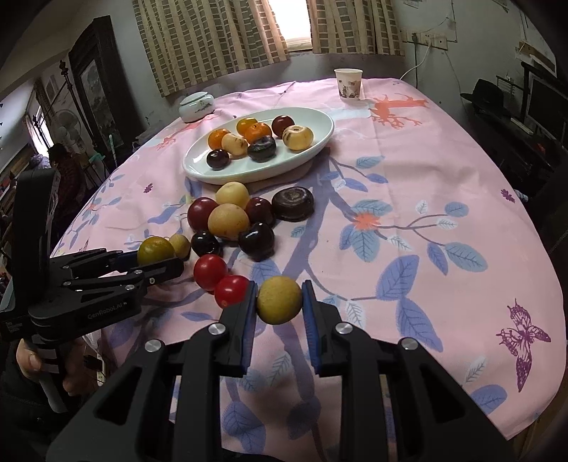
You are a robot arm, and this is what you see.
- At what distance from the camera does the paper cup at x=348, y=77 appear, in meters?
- 0.417 meters
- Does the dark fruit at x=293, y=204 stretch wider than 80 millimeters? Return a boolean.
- False
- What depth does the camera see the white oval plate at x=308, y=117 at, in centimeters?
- 36.5 centimeters
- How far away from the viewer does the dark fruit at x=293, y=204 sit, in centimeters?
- 21.9 centimeters
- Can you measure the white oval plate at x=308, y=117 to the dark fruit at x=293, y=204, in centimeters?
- 23.9 centimeters
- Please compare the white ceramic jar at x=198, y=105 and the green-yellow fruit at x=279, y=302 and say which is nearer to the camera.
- The green-yellow fruit
